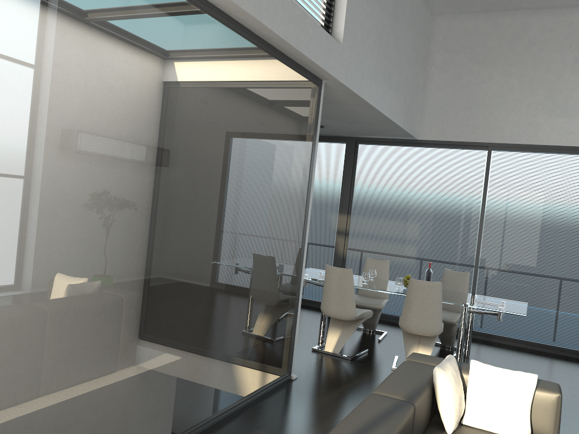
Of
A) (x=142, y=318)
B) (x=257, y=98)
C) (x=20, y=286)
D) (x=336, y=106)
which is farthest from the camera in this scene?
(x=336, y=106)

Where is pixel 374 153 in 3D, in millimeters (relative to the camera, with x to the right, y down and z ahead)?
(1285, -959, 7901)

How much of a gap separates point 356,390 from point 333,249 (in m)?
3.67

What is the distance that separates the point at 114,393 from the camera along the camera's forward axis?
2710 mm

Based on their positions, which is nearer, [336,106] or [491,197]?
[336,106]

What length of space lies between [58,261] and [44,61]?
2.77ft

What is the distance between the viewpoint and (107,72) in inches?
95.9

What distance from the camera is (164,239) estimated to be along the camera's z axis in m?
2.94

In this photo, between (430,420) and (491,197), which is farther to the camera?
(491,197)

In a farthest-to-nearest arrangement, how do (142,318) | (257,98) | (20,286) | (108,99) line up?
(257,98), (142,318), (108,99), (20,286)

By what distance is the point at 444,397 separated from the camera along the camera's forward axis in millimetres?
2917

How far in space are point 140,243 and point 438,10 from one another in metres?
6.20

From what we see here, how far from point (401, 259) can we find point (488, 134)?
6.96ft

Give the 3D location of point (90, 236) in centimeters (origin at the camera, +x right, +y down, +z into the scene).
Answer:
(-93, 9, 245)

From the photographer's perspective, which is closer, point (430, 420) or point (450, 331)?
point (430, 420)

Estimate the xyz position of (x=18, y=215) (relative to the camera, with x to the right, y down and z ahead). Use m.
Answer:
(-1.09, -0.01, 2.11)

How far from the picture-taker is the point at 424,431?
114 inches

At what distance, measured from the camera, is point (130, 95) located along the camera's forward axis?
8.49 feet

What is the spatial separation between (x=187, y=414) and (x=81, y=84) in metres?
2.12

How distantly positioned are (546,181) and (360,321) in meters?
3.24

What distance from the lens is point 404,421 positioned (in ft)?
7.80

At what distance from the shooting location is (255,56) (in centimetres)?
360

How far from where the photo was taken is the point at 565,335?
6719 mm
